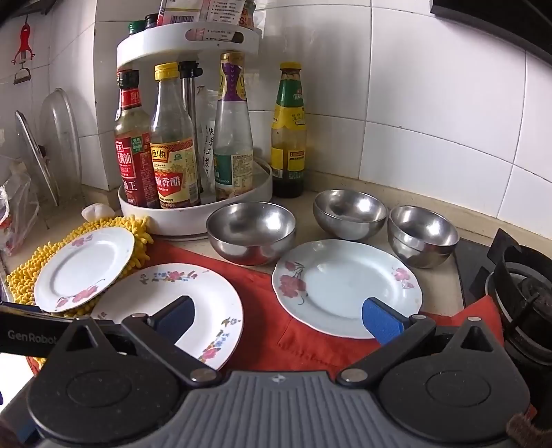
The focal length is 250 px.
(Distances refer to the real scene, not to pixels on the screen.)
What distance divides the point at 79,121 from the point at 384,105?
2.085 ft

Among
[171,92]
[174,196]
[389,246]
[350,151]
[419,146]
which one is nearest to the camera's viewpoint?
[171,92]

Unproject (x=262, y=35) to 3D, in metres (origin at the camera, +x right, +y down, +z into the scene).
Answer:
(-0.032, -0.432, 0.419)

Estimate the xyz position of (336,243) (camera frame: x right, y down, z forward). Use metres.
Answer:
(0.082, 0.007, 0.353)

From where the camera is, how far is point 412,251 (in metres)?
0.296

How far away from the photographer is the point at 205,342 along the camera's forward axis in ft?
0.720

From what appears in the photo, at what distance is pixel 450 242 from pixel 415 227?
6.5 cm

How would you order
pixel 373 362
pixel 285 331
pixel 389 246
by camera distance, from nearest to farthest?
1. pixel 373 362
2. pixel 285 331
3. pixel 389 246

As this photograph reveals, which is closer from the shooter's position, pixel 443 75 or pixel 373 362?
pixel 373 362

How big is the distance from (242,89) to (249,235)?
0.206 metres

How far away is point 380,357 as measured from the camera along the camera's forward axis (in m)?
0.062

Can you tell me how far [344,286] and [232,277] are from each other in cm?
13.5

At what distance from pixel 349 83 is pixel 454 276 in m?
0.387

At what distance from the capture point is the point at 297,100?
1.353ft

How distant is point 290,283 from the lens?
0.922ft

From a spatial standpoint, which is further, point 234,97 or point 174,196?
point 174,196

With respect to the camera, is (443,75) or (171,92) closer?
(171,92)

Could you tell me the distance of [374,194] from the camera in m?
0.489

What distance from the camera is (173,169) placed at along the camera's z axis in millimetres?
317

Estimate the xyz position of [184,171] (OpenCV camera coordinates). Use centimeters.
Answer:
(-12.7, -9.2, 32.7)

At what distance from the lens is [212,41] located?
25.6 centimetres

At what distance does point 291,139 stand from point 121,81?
0.308m

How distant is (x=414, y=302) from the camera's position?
0.247 metres
